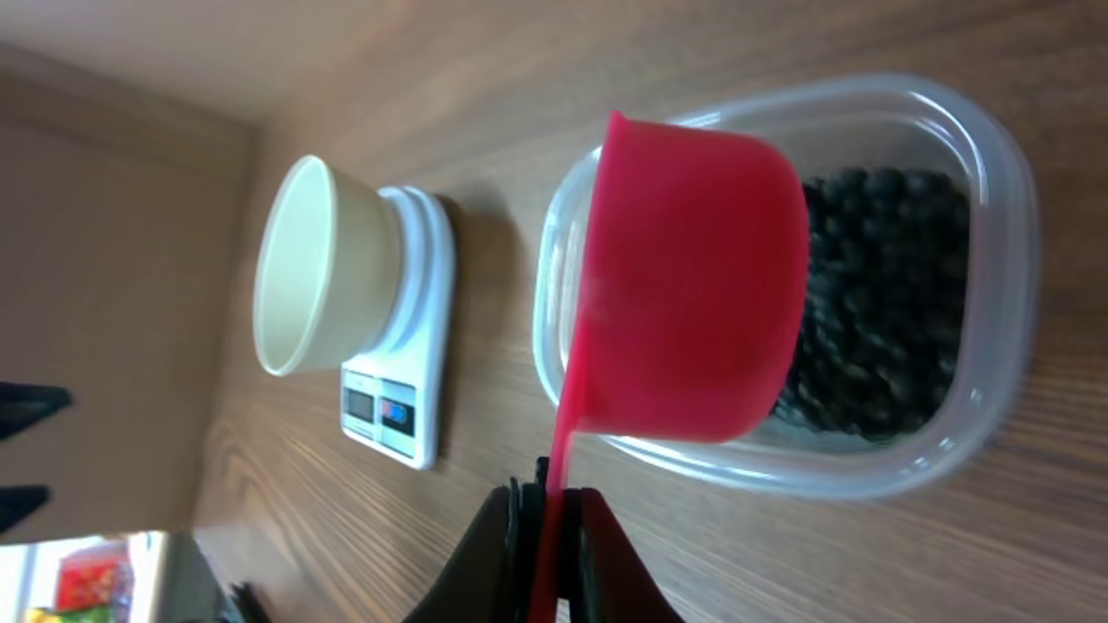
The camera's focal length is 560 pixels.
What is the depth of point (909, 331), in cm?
17.3
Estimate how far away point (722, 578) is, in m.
0.243
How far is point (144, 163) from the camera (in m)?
0.993
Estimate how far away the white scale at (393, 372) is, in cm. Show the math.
True size ≈ 21.4 cm
Edge pixels: (384, 452), (412, 189)
Apparent size = sqrt((412 - 384)^2 + (452 - 189)^2) = 264 px
Distance = focal length * true size / apparent size = 560 * 21.4 / 264 = 45.4 cm
